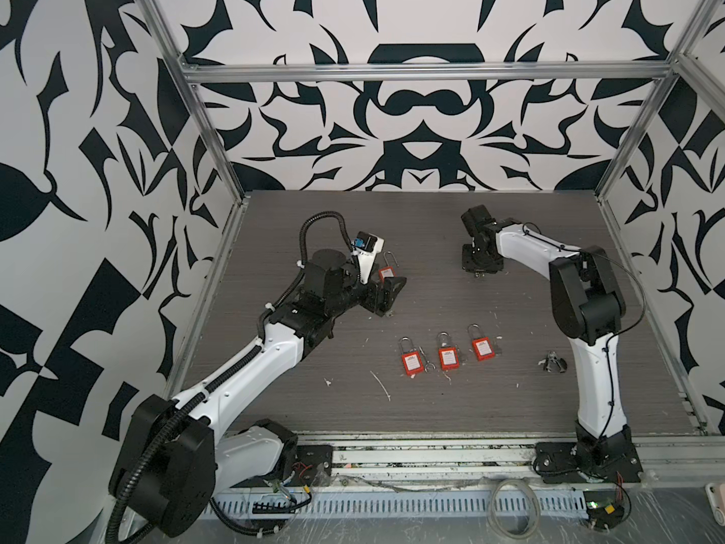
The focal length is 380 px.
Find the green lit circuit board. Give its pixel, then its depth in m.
(605, 507), 0.714 m
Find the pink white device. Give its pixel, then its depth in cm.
(722, 498), 68.9 cm
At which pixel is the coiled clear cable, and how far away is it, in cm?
(491, 503), 70.5 cm
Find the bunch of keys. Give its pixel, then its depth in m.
(562, 364), 0.868 m
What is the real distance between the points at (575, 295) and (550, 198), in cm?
77.5
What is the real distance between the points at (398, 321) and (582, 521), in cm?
52.4
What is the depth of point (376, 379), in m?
0.867
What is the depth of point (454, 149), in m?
1.176
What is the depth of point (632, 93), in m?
1.020
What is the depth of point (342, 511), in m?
0.709
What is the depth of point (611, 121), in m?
1.103
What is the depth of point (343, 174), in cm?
123.9
